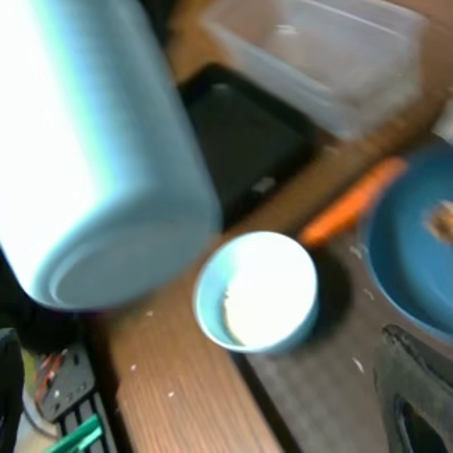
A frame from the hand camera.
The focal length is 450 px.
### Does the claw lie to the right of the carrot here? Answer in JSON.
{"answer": false}

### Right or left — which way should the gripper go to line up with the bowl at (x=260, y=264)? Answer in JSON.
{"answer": "right"}

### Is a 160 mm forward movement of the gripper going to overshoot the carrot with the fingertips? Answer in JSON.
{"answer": false}

